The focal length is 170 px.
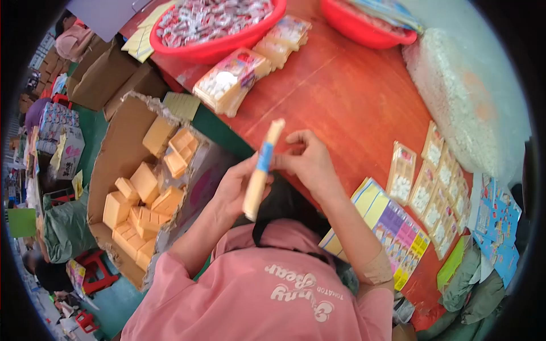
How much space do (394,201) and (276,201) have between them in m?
0.282

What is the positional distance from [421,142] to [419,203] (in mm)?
162

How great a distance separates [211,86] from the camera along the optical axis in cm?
26.6

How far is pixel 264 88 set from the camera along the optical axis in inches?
13.34

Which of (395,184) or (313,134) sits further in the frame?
(395,184)

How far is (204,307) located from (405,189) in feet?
1.454

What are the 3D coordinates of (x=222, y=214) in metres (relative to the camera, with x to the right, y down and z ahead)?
(-0.076, 0.058, 0.280)

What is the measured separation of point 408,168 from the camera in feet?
1.046

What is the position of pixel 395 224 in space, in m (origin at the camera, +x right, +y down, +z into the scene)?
(0.299, 0.106, 0.321)

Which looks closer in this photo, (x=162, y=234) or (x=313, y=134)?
(x=313, y=134)

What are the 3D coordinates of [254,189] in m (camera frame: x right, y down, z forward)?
(-0.018, 0.014, 0.223)

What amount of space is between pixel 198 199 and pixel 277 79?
1.109 ft

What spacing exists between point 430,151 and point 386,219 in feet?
0.796

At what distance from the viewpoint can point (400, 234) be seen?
0.322 meters

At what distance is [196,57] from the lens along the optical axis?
30.2 centimetres

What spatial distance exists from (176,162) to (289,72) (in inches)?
15.95

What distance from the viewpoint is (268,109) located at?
1.111 ft

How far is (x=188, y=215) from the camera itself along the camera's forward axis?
38.4 centimetres

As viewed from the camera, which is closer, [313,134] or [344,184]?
[313,134]

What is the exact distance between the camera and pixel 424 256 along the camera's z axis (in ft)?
1.031

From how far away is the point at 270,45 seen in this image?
29.0 centimetres
